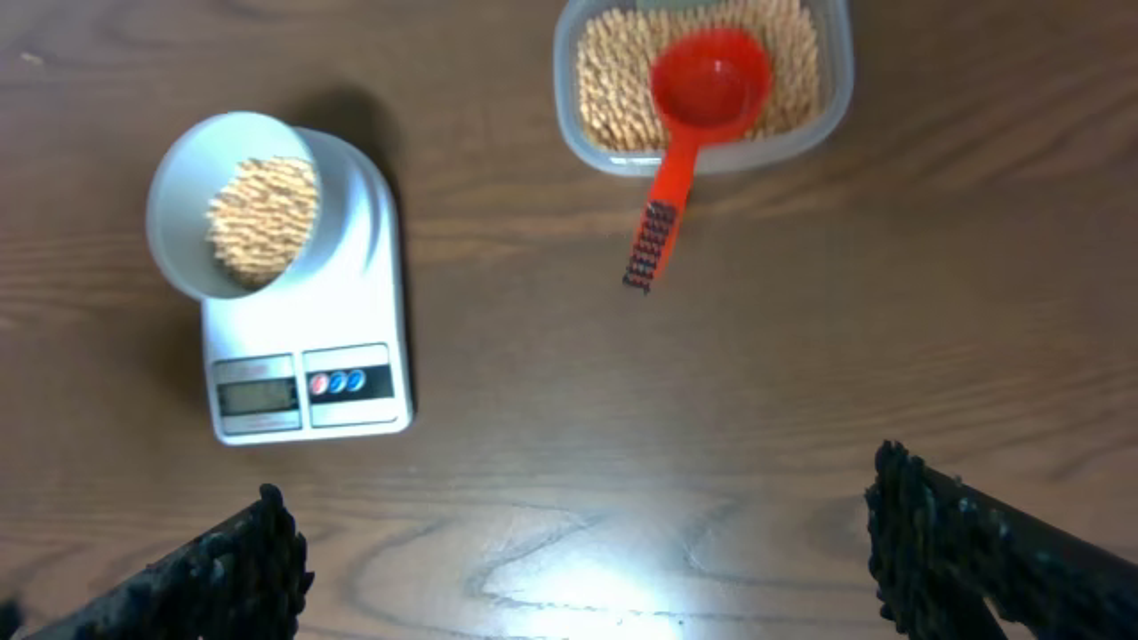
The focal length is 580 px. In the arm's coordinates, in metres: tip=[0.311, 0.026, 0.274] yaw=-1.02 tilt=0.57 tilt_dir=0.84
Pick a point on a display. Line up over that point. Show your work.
Display: at (262, 397)
Where the gripper would land: (645, 421)
Offset right in the picture ≈ -0.271 m
Offset up in the picture ≈ 0.013 m
Picture right, in the arm's axes = (cos(yaw), sin(yaw)) = (cos(-1.02), sin(-1.02)) = (0.523, -0.852)
Picture up, in the arm's axes = (-sin(yaw), cos(yaw)) = (0.852, 0.523)
Move = offset right × picture right + offset up × picture up = -0.271 × (0.523, -0.852) + 0.013 × (0.852, 0.523) = (-0.131, 0.238) m
New position = tip + move = (0.311, 0.026) + (-0.131, 0.238) = (0.180, 0.264) m
Length of the move = √((-0.131)² + 0.238²) = 0.272 m
Already lined up (within 0.02 m)? 0.272 ≥ 0.02, so no
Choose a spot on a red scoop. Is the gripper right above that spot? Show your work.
Red scoop: at (713, 68)
Where the gripper would land: (645, 421)
Offset right in the picture ≈ 0.043 m
Offset up in the picture ≈ 0.205 m
Picture right, in the arm's axes = (cos(yaw), sin(yaw)) = (cos(-1.02), sin(-1.02)) = (0.523, -0.852)
Picture up, in the arm's axes = (-sin(yaw), cos(yaw)) = (0.852, 0.523)
Move = offset right × picture right + offset up × picture up = 0.043 × (0.523, -0.852) + 0.205 × (0.852, 0.523) = (0.197, 0.071) m
New position = tip + move = (0.311, 0.026) + (0.197, 0.071) = (0.508, 0.097) m
Length of the move = √(0.197² + 0.071²) = 0.209 m
Lined up (within 0.02 m)? 0.209 ≥ 0.02, so no
